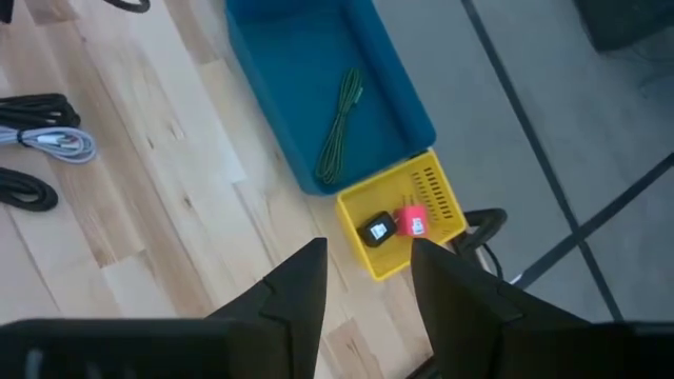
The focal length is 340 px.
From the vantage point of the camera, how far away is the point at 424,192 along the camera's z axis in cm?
48.2

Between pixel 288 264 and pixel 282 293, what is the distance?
0.02 metres

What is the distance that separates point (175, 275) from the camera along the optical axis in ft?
1.21

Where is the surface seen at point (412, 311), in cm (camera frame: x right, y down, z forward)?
(9.9, 16.2, 46.5)

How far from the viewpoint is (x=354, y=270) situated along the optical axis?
17.51 inches

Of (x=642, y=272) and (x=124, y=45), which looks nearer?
(x=124, y=45)

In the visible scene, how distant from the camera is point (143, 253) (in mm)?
360

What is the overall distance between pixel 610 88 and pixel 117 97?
2668mm

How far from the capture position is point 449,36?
1.70 metres

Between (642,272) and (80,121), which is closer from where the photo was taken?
(80,121)

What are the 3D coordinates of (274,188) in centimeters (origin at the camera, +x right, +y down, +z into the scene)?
(-8.1, -0.4, 42.4)

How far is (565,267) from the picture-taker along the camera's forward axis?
5.703 ft

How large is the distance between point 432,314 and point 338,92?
42.7cm

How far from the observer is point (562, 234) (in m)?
1.77

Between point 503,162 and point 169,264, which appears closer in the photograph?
point 169,264

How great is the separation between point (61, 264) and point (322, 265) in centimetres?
36.8

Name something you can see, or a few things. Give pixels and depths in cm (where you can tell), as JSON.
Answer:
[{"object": "green cable", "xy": [339, 126]}, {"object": "red block", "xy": [411, 222], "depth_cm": 44.8}, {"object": "yellow tray", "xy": [437, 195], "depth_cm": 46.7}, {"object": "wide blue tray", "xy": [264, 63]}]

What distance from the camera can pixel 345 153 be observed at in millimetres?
468
